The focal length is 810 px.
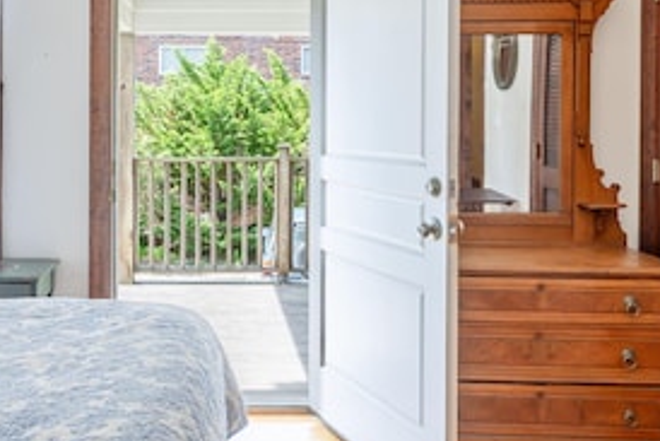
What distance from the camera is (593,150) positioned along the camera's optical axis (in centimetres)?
333

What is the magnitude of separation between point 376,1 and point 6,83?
1.47 meters

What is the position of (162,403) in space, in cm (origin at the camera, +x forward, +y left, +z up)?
(128, 27, -28)

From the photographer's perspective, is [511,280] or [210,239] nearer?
[511,280]

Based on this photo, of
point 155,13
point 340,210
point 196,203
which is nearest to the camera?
point 340,210

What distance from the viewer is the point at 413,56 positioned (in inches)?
103

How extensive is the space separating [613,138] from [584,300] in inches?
31.8

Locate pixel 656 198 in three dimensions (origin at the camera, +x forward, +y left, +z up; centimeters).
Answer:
(328, -123, 10)

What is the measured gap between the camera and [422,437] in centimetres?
268

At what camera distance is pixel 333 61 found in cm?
310

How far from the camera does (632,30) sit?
3.30 meters

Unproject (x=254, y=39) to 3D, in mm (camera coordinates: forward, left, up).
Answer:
(8641, 841, 1988)

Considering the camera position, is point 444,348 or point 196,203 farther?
point 196,203

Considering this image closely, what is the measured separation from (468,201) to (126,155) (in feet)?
11.8

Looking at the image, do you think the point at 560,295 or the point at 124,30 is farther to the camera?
the point at 124,30

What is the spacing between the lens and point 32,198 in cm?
308

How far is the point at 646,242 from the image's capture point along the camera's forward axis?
10.9 feet

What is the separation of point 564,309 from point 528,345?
170mm

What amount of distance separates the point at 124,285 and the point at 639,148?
12.1 ft

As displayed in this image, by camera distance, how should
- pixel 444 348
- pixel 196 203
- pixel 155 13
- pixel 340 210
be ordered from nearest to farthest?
pixel 444 348 < pixel 340 210 < pixel 196 203 < pixel 155 13

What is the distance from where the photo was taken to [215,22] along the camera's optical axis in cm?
747

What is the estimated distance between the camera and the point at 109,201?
3135mm

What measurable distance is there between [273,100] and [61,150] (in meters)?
3.94
